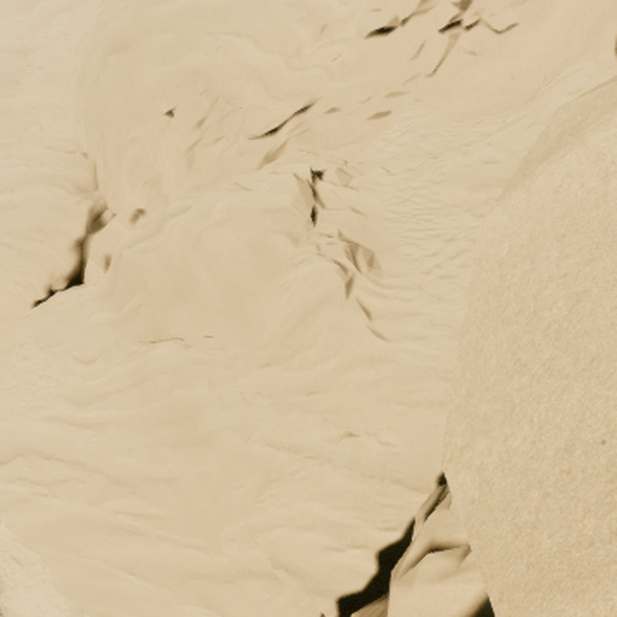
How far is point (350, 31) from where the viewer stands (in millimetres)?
19741

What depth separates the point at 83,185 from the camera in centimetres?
2437

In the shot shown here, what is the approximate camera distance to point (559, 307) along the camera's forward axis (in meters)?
1.48

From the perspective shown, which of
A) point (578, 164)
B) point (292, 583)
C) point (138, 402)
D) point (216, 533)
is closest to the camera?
point (578, 164)

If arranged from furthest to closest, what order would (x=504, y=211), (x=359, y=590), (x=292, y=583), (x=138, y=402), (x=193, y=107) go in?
(x=193, y=107) → (x=138, y=402) → (x=292, y=583) → (x=359, y=590) → (x=504, y=211)

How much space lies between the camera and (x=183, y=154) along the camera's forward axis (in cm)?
2201

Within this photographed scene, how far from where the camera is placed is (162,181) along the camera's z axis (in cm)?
2274

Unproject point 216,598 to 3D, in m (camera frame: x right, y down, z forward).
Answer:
(-3.01, 9.46, 16.54)

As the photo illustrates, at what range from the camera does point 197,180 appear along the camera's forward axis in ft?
74.9

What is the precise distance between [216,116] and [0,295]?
37.0 ft

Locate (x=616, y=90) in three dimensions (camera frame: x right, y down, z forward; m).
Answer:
(0.86, -0.60, 1.77)

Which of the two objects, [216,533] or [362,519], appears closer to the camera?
[362,519]

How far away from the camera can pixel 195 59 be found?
1981cm

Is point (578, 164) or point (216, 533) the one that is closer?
point (578, 164)

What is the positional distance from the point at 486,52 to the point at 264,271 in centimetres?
1015

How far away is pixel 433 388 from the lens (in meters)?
12.4

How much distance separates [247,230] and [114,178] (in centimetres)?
1067

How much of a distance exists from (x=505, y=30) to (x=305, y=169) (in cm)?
772

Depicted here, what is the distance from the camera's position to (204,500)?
16352 millimetres

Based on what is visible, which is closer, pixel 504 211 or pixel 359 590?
pixel 504 211

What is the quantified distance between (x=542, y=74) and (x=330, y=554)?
612 inches

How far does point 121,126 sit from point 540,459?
22369 millimetres

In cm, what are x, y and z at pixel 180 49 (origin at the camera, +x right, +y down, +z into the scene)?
(-449, -863, 2002)
